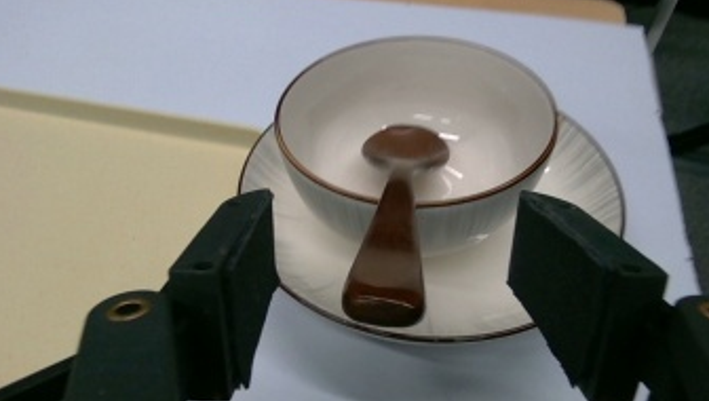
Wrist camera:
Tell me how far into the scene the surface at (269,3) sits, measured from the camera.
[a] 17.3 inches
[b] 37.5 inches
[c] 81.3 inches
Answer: a
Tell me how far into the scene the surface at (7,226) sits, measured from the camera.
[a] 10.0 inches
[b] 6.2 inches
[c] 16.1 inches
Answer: a
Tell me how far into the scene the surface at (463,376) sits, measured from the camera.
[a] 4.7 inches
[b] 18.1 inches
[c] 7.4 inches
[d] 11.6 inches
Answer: c
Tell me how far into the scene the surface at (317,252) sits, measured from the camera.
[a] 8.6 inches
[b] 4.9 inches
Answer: a
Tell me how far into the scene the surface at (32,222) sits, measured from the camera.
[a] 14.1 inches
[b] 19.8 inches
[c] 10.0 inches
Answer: c
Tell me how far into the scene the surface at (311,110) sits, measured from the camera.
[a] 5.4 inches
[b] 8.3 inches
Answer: b
